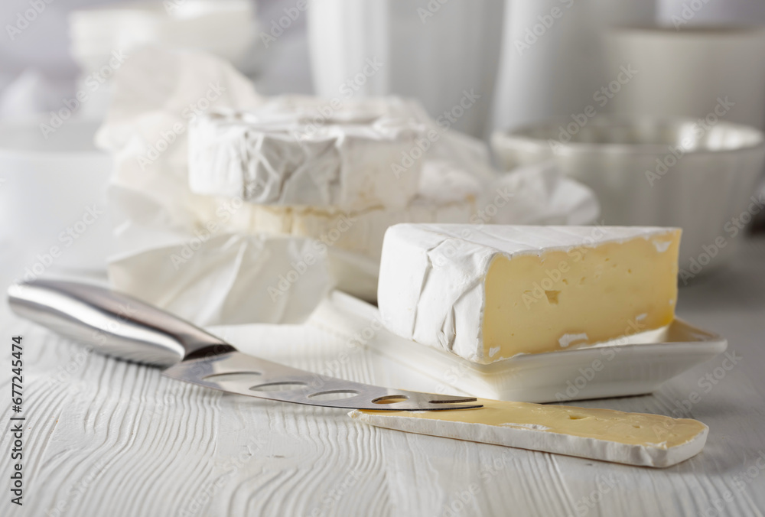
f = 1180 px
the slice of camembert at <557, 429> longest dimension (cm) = 11.3
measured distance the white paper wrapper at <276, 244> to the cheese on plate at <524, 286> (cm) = 12.6
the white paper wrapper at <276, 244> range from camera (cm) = 48.7
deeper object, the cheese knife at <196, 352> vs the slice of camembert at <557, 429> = cheese knife
